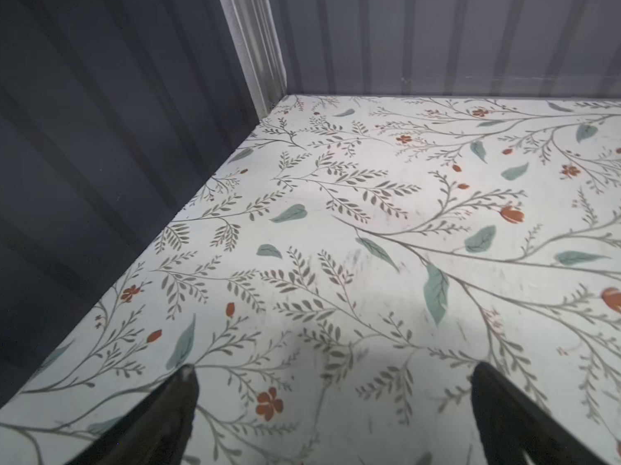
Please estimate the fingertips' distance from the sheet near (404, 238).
Approximately 13.0 centimeters.

